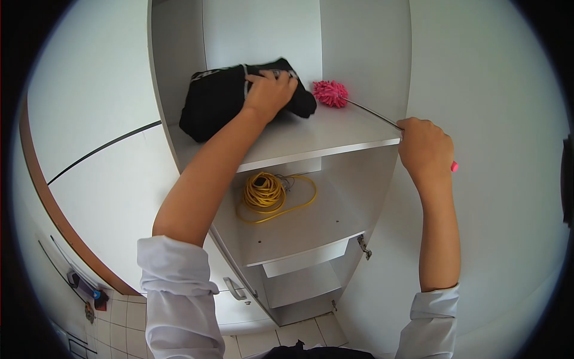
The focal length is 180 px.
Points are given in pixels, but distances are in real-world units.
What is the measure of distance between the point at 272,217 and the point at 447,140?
21.15 inches

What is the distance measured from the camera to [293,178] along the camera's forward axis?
0.72 m

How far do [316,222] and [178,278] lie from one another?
48.5cm

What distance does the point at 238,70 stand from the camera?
34.6 cm

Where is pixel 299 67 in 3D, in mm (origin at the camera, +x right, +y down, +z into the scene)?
(19, -390, 543)

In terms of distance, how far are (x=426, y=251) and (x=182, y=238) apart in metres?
0.29

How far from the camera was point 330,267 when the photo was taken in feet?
2.89

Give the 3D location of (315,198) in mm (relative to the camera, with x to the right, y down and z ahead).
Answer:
(77, 65, 668)

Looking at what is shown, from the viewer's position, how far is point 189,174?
178mm

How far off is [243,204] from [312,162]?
349mm

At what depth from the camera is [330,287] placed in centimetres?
84.2

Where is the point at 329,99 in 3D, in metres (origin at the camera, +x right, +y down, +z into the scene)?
(0.100, -0.228, 0.473)

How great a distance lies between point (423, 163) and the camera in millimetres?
164

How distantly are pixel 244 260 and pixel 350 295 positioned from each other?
0.54 m

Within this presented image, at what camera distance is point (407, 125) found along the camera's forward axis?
20.0cm

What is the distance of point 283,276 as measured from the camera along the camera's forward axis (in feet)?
2.73

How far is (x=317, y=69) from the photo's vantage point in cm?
55.2
